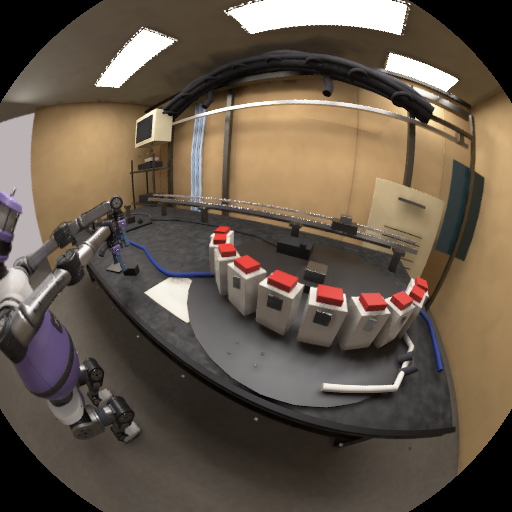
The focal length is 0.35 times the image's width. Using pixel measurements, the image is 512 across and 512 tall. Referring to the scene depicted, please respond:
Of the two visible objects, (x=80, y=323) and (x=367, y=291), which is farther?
(x=80, y=323)

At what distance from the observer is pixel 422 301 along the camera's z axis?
18.41 inches

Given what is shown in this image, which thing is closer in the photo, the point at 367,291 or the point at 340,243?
the point at 367,291

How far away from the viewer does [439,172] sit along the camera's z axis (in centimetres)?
116.4

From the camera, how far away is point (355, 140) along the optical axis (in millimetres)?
1579

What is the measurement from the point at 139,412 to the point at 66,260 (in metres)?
1.11

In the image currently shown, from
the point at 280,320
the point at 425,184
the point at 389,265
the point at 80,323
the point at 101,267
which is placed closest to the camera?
the point at 280,320

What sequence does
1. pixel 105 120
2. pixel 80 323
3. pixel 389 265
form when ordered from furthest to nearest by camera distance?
pixel 105 120 → pixel 80 323 → pixel 389 265

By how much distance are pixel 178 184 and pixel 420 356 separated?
3.86 m

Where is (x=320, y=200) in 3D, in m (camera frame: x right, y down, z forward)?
(0.810, -0.697, 2.086)

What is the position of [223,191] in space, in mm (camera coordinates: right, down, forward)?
(-486, -966, 2544)

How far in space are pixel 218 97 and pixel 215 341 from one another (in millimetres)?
3216

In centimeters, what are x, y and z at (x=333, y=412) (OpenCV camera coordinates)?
(21.1, 42.6, 32.4)

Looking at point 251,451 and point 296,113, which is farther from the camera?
point 296,113

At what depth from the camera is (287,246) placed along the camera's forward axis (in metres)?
1.13

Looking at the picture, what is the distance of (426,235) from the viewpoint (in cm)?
136.4

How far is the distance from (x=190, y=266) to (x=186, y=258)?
10.8 cm

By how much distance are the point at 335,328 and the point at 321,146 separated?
6.919 feet

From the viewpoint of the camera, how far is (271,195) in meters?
2.36

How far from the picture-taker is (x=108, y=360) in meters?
0.96

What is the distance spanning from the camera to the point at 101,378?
0.64 metres

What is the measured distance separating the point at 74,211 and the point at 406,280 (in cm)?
455.3

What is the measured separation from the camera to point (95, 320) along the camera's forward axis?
4.211 ft
